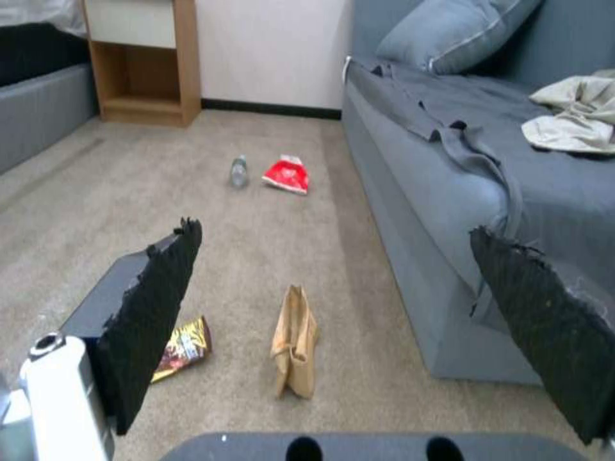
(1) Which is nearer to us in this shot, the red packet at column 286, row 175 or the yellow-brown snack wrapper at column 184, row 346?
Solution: the yellow-brown snack wrapper
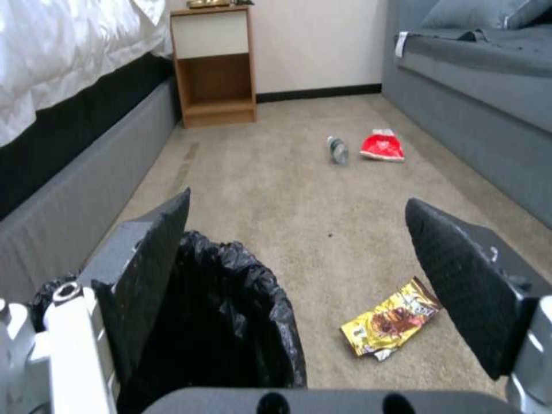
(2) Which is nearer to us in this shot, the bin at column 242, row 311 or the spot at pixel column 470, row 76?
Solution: the bin at column 242, row 311
